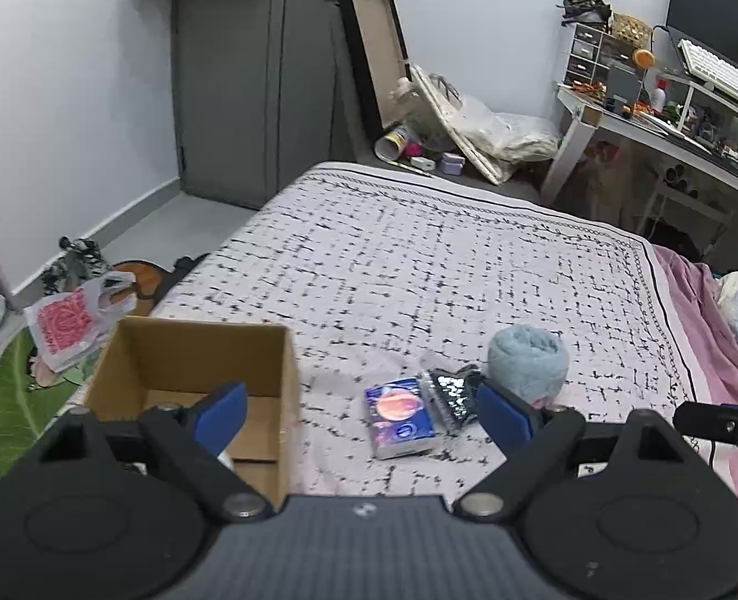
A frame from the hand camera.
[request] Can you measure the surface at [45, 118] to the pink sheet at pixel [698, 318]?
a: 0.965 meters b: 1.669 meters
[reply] b
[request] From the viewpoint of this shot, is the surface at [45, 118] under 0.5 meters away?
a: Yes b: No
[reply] b
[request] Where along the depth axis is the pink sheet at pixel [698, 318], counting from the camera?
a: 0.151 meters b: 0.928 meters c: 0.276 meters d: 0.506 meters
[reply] d
